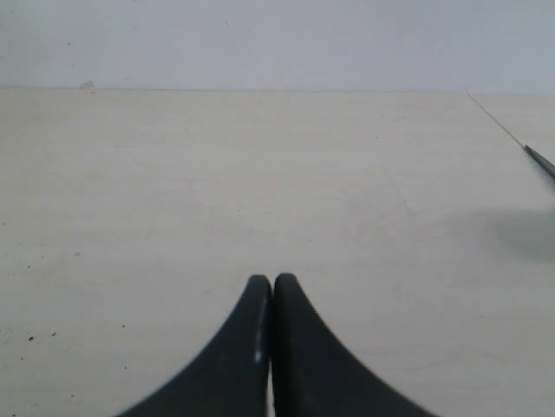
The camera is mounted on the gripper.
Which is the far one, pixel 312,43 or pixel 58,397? pixel 312,43
